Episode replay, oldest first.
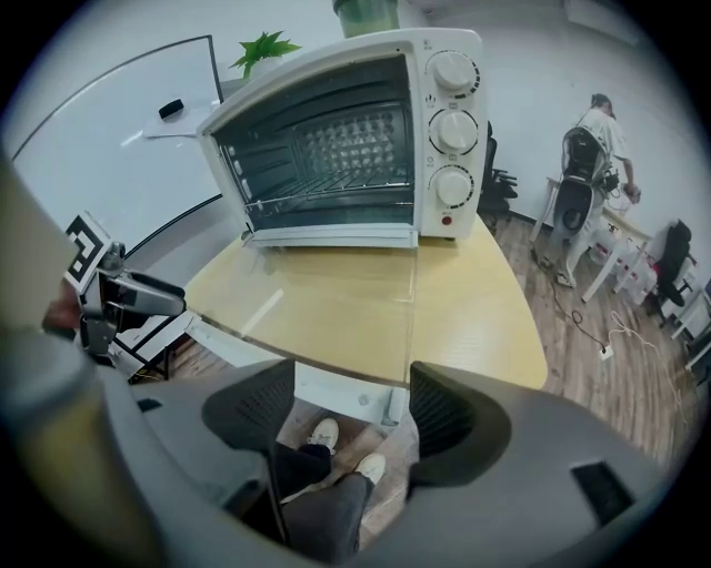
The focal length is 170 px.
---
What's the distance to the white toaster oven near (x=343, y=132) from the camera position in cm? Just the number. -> 33.6
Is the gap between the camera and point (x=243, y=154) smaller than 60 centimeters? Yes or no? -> yes
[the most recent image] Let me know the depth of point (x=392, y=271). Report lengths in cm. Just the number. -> 21.2
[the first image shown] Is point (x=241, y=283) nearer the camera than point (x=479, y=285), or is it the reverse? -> point (x=479, y=285)
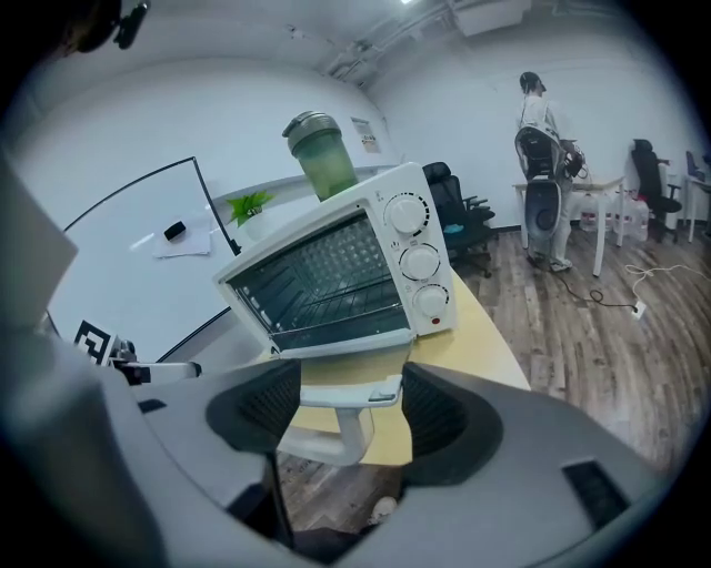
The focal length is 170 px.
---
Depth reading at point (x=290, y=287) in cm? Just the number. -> 48.8
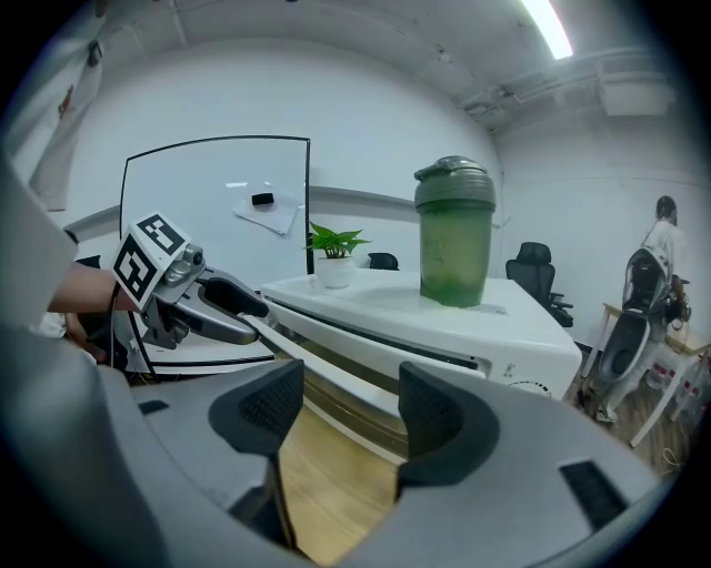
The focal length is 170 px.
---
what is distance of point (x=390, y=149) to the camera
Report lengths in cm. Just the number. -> 119.5
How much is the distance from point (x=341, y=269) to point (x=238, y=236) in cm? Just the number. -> 83.4
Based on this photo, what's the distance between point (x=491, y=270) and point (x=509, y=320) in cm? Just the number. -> 285.9
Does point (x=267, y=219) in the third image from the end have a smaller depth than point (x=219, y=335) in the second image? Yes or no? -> yes
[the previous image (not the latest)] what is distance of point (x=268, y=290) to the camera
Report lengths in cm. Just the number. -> 40.3
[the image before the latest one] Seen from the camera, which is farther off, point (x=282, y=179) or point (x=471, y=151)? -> point (x=471, y=151)
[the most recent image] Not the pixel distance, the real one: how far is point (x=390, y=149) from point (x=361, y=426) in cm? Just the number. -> 167.1
